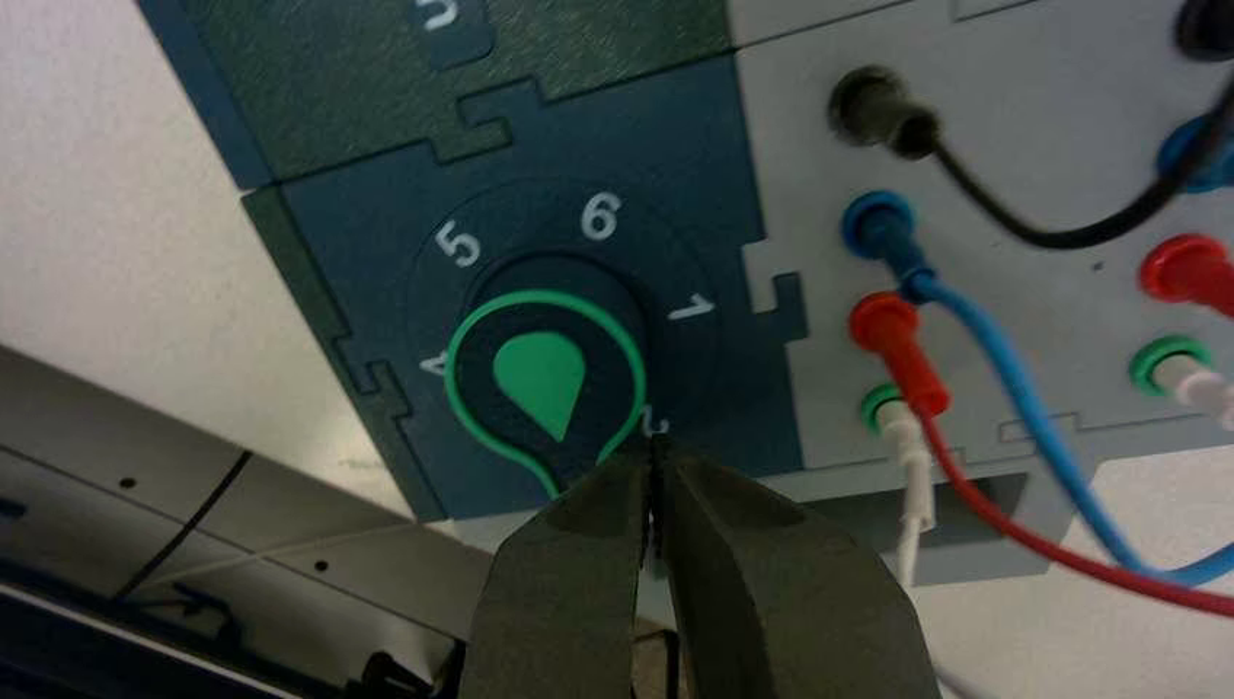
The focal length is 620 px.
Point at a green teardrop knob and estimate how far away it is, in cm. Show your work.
Location: (543, 382)
Edges: (473, 311), (633, 428)
Apparent size = √((633 - 473)² + (428 - 311)²) = 198 px
True size ≈ 4.1 cm
Distance = focal length × true size / apparent size = 620 × 4.1 / 198 = 12.8 cm
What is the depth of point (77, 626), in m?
0.334
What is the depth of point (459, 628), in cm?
46.2
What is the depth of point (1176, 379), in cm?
12.9
